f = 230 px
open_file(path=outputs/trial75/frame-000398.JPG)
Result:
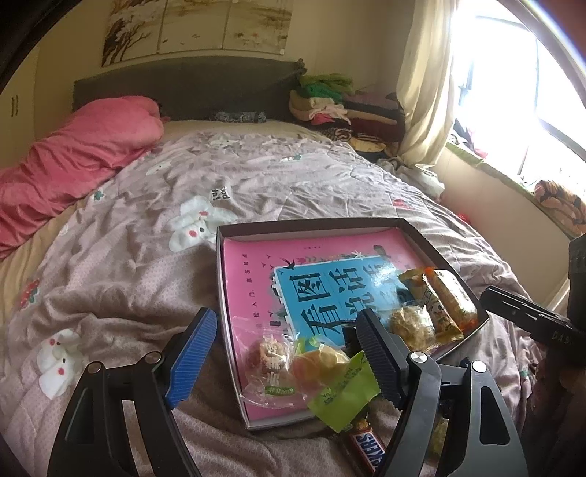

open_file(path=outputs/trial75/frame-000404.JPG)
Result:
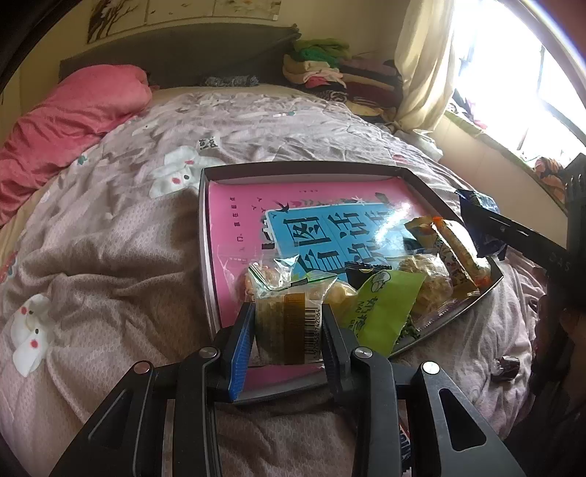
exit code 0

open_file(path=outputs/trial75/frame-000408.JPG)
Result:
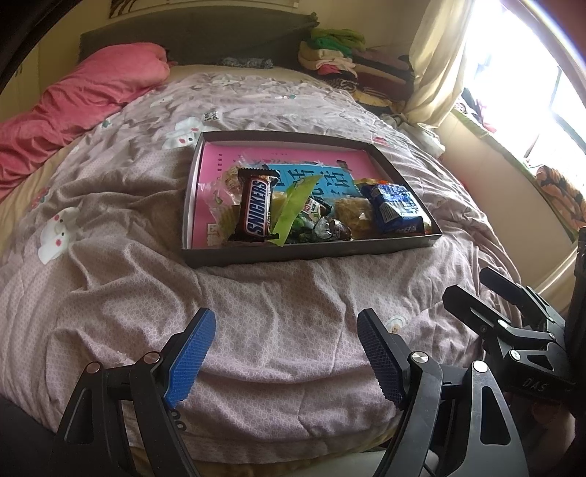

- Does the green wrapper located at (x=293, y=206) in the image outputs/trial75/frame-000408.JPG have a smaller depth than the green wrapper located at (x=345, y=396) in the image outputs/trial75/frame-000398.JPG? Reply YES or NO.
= NO.
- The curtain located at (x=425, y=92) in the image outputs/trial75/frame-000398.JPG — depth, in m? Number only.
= 1.192
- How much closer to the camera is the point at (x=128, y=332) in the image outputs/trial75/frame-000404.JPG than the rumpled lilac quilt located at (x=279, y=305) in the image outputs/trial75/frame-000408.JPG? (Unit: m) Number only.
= 0.061
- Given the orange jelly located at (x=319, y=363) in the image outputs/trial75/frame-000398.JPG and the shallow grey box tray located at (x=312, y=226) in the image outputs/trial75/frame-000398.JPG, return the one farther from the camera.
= shallow grey box tray
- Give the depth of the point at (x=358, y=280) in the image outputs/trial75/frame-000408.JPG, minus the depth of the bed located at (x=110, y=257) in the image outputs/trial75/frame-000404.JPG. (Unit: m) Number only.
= 0.081
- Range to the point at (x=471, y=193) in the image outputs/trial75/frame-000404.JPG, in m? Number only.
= 0.145
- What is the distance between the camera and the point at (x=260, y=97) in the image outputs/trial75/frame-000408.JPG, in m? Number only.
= 0.579
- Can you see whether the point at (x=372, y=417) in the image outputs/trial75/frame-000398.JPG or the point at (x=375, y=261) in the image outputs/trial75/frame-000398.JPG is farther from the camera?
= point at (x=375, y=261) in the image outputs/trial75/frame-000398.JPG
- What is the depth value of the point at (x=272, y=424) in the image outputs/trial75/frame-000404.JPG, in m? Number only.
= 0.096
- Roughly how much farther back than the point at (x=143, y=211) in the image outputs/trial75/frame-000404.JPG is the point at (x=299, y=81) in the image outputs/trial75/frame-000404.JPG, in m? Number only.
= 1.168
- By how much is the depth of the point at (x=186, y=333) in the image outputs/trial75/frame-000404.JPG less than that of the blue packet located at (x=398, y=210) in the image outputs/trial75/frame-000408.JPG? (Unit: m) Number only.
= 0.087
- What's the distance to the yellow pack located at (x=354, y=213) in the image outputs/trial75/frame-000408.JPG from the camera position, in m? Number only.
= 0.234
